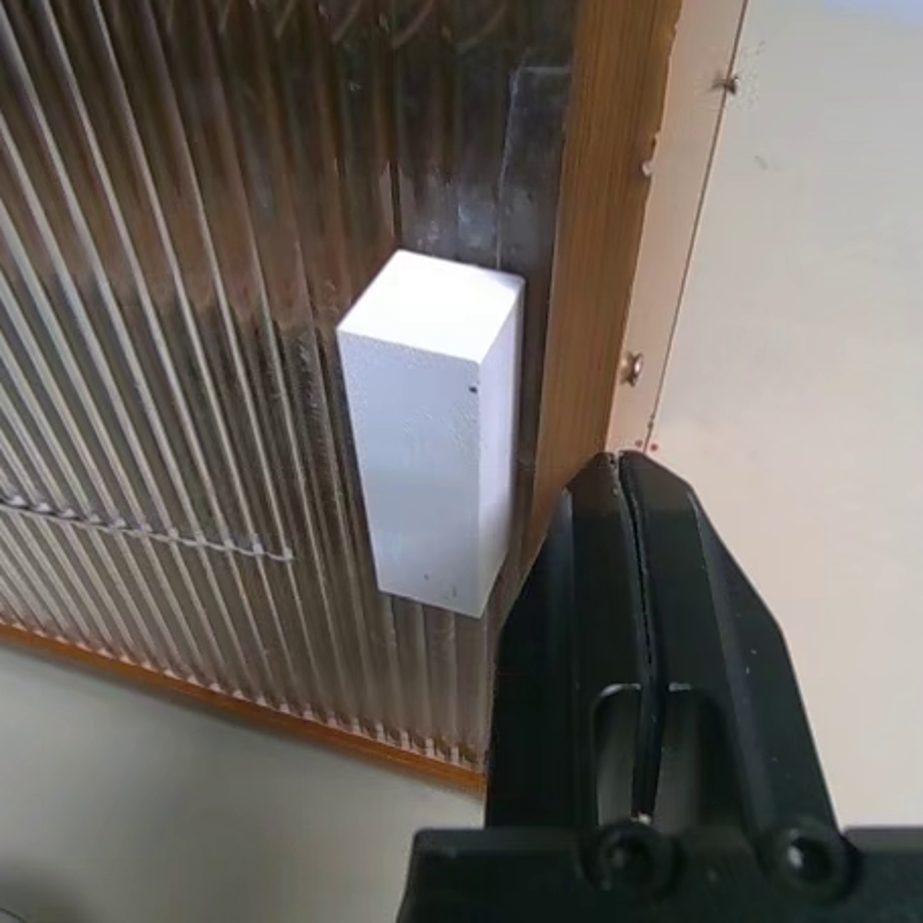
To grasp the white handle at [427, 431], what opening width is needed?
around 20 mm
Depth to the white handle at [427, 431], please.
around 91 mm
